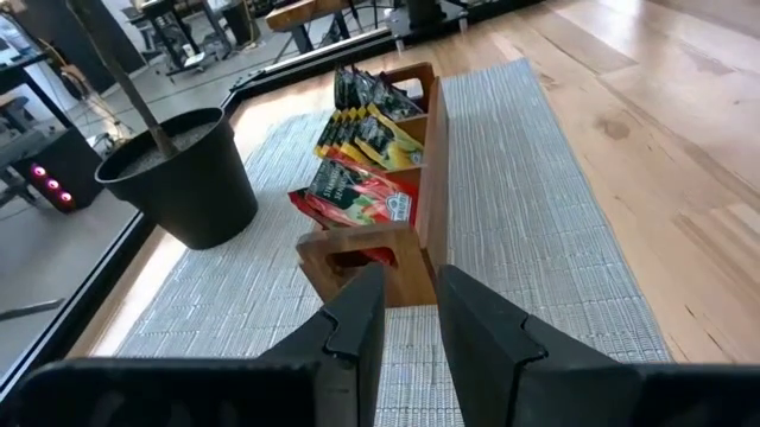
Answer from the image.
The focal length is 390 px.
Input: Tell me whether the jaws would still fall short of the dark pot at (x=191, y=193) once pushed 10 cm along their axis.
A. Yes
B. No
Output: A
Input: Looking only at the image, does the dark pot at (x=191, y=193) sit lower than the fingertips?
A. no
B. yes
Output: A
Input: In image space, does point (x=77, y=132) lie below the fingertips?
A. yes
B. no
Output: B
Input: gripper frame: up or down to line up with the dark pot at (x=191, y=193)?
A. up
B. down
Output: B
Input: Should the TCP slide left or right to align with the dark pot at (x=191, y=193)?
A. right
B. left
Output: B
